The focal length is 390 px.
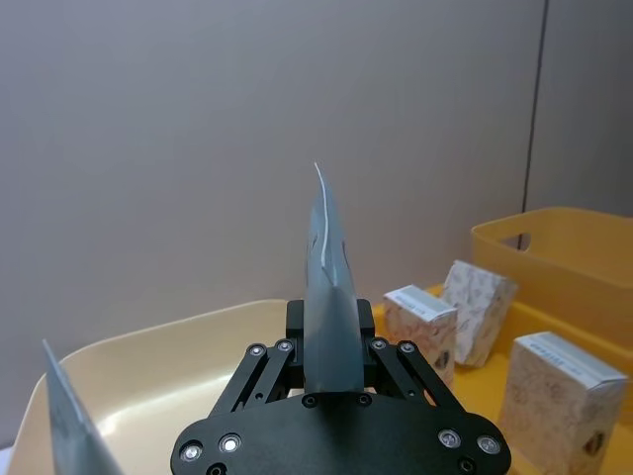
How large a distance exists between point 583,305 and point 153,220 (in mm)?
419

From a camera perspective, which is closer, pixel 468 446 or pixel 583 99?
pixel 468 446

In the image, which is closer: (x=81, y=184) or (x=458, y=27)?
(x=81, y=184)

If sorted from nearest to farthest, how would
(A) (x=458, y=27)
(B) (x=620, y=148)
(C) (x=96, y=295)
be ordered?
(C) (x=96, y=295) < (A) (x=458, y=27) < (B) (x=620, y=148)

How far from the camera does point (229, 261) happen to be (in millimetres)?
407

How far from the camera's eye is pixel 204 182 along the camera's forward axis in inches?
14.64

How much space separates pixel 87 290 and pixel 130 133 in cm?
14.9

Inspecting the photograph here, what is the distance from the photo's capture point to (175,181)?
0.360 m

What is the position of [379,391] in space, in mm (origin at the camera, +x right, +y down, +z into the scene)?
(25, 59, 151)

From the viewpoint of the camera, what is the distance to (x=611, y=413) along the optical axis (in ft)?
0.846

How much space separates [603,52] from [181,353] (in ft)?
2.278

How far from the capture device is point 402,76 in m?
0.429

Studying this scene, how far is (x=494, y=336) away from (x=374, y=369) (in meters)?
0.310

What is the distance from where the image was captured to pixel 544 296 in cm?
41.1

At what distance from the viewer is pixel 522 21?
0.479m

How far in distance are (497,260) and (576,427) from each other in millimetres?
229

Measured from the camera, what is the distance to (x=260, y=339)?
428mm

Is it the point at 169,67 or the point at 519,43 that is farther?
the point at 519,43

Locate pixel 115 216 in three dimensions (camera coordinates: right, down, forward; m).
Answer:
(-0.179, -0.021, 0.347)

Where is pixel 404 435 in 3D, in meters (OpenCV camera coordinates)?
(0.025, 0.056, 0.110)

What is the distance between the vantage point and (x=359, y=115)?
0.421 meters

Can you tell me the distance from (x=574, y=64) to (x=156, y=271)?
0.607 m

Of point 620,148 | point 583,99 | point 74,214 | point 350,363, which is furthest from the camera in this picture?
point 620,148
